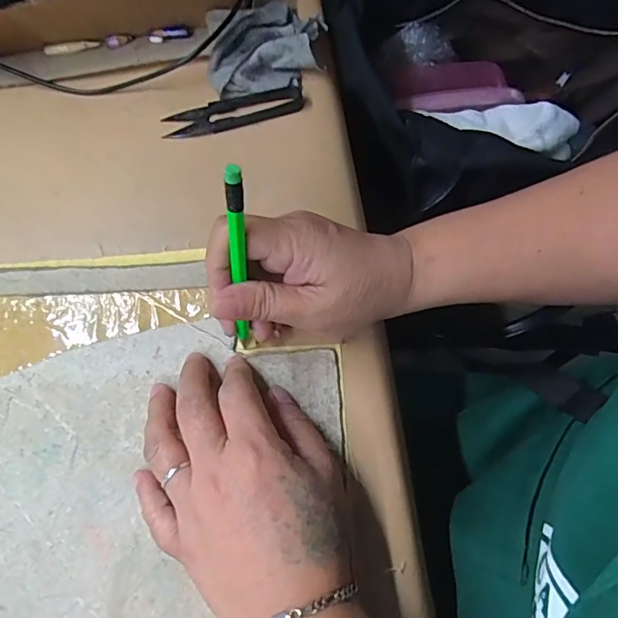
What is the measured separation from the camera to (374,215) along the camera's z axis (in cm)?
41.1

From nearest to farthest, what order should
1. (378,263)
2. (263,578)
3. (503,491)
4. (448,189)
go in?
(263,578) < (378,263) < (503,491) < (448,189)

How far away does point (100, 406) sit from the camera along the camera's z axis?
0.27m

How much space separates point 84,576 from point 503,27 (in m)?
0.55

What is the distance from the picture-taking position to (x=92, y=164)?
337 mm

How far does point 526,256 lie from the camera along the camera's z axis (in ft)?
0.83

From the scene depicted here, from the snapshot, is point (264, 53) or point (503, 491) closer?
point (503, 491)

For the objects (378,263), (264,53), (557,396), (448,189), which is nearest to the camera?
(378,263)

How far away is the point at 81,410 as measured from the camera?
0.27m

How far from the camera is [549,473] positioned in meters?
0.24

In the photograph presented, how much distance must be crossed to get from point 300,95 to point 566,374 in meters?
0.26

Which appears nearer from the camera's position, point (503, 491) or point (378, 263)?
point (378, 263)

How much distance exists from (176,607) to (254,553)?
2.61 inches

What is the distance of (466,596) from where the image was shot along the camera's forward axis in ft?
0.83

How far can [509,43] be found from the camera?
1.585 ft

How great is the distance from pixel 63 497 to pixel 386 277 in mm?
201

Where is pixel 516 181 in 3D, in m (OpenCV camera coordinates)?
(0.153, -0.094, 0.360)

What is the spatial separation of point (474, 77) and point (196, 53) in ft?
0.79

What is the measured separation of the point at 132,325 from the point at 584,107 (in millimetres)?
509

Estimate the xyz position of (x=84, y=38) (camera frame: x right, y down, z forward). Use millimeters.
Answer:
(-169, -204, 369)

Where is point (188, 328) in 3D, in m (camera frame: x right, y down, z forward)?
(-0.071, 0.011, 0.286)

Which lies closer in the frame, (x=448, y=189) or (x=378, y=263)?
(x=378, y=263)

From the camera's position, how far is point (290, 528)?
0.666 ft
